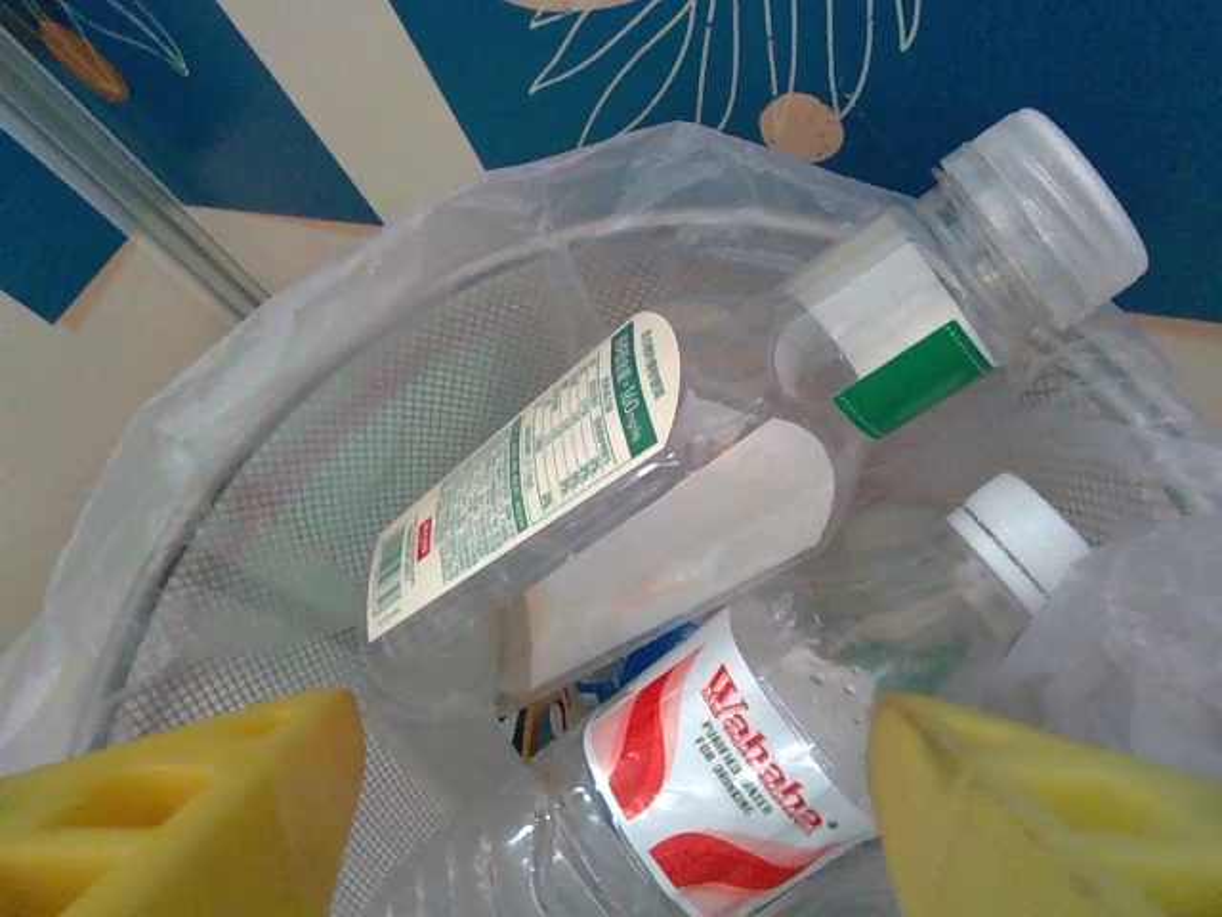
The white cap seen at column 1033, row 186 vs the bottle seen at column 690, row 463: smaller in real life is the white cap.
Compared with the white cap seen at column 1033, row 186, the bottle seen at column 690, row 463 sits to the left in the photo.
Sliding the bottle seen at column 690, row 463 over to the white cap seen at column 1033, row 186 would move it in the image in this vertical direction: up.
